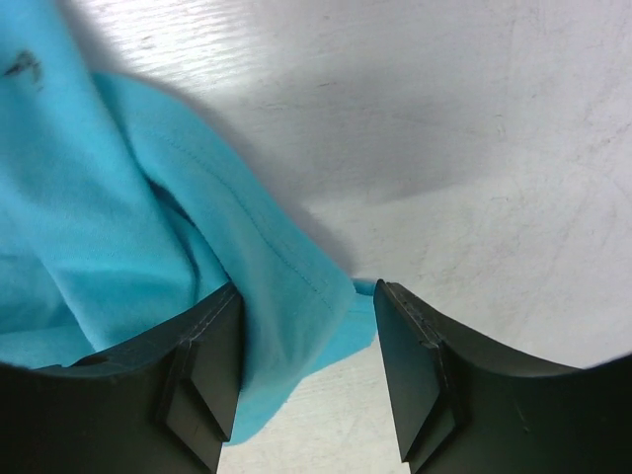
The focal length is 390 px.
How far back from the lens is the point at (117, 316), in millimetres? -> That's 147 millimetres.
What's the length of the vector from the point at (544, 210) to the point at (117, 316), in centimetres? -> I get 20.3 centimetres.
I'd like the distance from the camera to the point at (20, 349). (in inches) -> Roughly 6.3 inches.
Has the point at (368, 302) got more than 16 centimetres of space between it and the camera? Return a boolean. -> True
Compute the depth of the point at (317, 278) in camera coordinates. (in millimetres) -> Roughly 162 millimetres from the viewpoint.
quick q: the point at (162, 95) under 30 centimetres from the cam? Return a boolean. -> True
